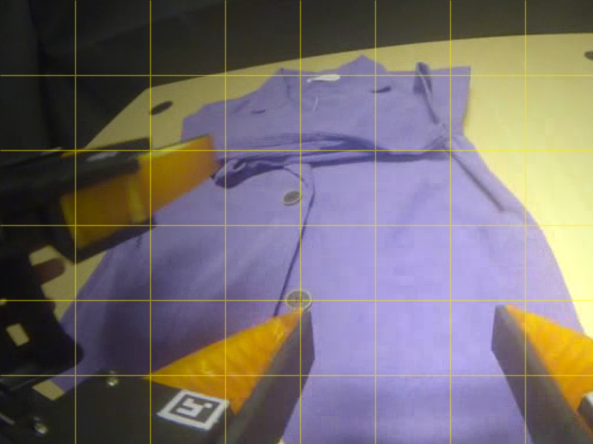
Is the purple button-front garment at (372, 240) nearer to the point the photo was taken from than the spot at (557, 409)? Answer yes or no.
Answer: no
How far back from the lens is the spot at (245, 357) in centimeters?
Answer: 12.4 centimeters
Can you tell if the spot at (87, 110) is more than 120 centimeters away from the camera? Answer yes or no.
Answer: no
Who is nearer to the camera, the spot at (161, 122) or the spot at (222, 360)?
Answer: the spot at (222, 360)
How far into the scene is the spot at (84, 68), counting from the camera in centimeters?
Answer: 82.5 centimeters
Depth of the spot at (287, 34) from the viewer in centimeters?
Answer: 65.4 centimeters
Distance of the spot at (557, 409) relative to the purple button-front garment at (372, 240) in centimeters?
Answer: 23.4 centimeters
